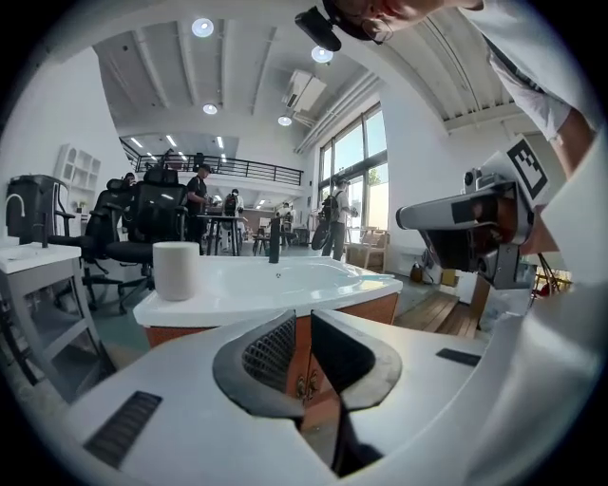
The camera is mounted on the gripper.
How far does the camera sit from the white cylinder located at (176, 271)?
The white cylinder located at (176, 271) sits about 7.3 in away.
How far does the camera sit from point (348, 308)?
Point (348, 308) sits about 11.8 in away.
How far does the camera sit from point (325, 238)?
Point (325, 238) sits about 99.5 in away.
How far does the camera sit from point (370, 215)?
Point (370, 215) sits about 147.2 in away.
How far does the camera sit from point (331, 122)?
Point (331, 122) sits about 178.0 in away.
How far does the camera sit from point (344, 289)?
Point (344, 289) sits about 13.0 in away.
